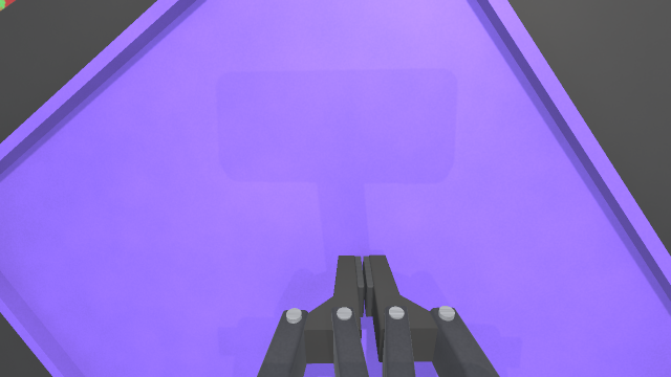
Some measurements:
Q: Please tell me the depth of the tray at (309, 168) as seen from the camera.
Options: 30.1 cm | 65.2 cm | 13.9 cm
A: 13.9 cm
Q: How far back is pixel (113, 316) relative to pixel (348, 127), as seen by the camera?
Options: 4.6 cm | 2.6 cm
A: 2.6 cm
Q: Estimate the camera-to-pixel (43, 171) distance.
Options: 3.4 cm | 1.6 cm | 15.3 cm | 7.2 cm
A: 15.3 cm
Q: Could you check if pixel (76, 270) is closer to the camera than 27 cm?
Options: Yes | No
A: Yes
